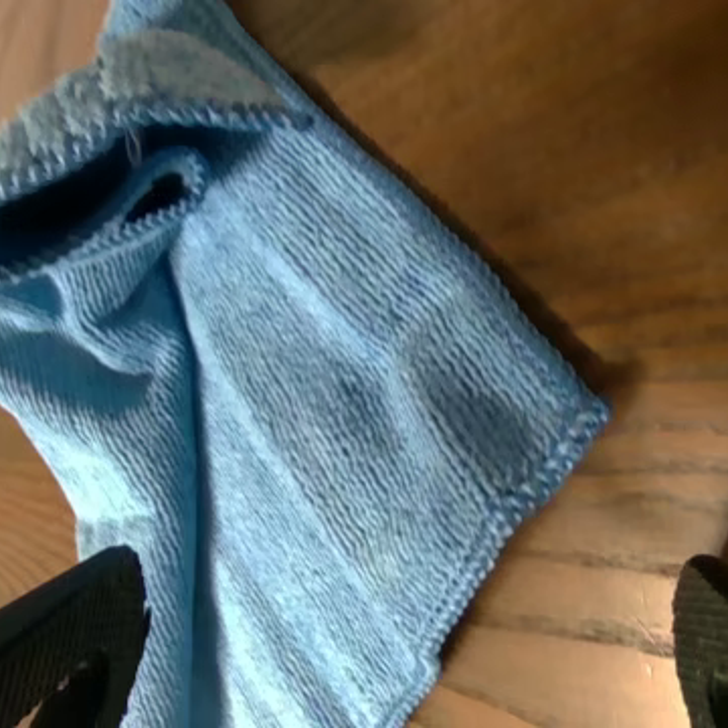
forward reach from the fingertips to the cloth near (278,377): 0.077 metres
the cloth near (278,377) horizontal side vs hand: left
